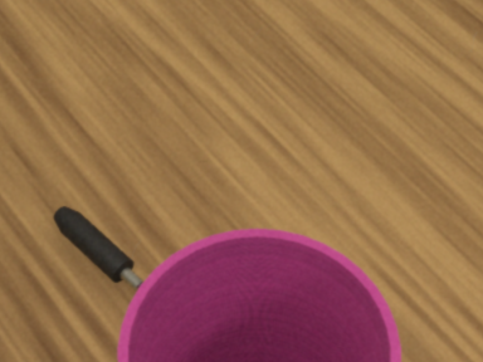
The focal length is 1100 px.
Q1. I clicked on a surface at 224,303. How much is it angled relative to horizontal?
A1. 84 degrees.

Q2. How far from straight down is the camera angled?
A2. 35 degrees.

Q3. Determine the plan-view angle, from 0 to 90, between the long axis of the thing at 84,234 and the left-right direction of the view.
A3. 45 degrees.

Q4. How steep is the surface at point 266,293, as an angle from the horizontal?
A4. 84 degrees.

